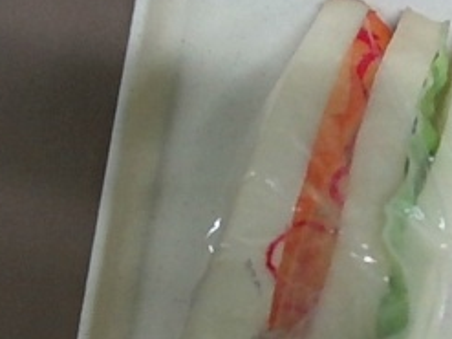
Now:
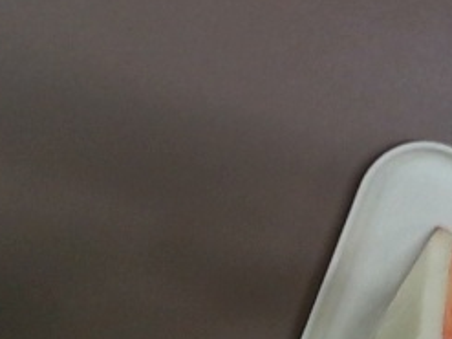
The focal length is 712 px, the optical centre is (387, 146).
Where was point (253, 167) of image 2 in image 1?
out of view
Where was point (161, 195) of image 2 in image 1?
out of view
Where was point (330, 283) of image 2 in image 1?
[140, 116]
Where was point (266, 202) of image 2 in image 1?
out of view
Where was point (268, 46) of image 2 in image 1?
out of view
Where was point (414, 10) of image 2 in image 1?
out of view
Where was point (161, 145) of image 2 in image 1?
out of view
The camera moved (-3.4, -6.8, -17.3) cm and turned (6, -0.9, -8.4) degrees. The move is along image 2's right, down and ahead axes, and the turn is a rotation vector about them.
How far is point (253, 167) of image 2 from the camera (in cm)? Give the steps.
Same point in image 1: out of view, so can't triangulate
Estimated depth ~ 36.6 cm
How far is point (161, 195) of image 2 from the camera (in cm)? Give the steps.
Same point in image 1: out of view, so can't triangulate
Estimated depth ~ 36.6 cm
